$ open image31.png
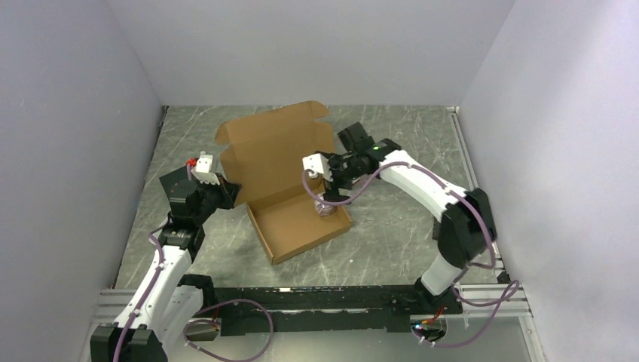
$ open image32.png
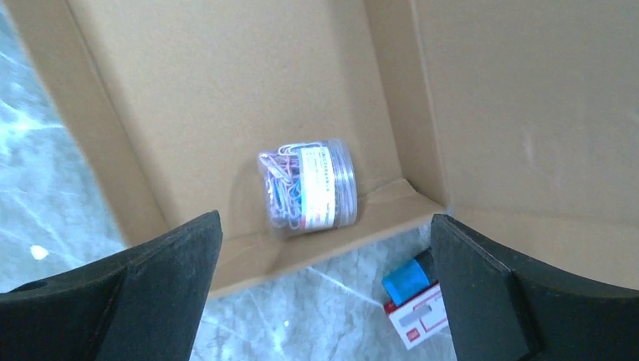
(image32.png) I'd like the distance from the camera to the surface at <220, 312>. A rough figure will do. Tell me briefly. About 283 millimeters from the camera.
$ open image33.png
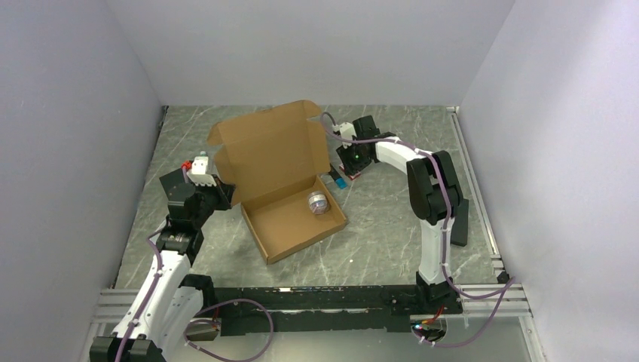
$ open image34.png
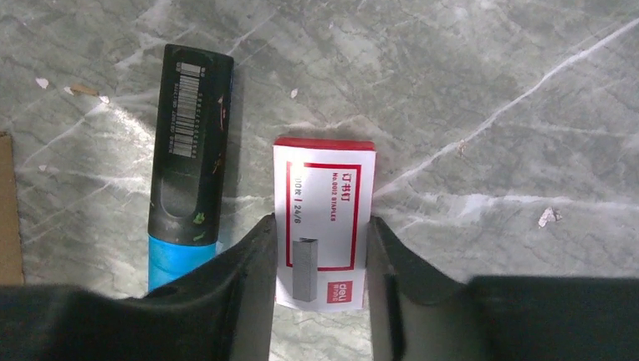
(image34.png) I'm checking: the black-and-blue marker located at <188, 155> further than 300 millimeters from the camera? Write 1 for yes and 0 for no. 0
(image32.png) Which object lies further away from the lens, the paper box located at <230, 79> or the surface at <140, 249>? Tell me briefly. the paper box located at <230, 79>
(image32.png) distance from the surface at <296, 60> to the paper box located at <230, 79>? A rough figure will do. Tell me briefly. I'd say 47 millimeters.
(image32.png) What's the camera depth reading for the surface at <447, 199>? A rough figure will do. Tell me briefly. About 232 millimeters.
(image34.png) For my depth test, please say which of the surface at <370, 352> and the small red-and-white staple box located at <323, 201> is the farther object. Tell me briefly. The surface at <370, 352> is more distant.
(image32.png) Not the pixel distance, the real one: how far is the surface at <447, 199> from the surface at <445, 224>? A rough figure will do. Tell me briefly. Close to 112 millimeters.
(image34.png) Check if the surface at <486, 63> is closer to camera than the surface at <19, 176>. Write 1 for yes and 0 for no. 1
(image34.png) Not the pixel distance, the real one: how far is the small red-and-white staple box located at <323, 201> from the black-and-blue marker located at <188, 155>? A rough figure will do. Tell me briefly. Roughly 52 millimeters.
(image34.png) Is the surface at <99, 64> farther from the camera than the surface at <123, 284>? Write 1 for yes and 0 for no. 0
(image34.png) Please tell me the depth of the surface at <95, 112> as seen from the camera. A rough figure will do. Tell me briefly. Approximately 147 millimeters.
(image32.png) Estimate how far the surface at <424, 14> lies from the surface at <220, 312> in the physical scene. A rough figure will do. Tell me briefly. Estimated: 253 millimeters.
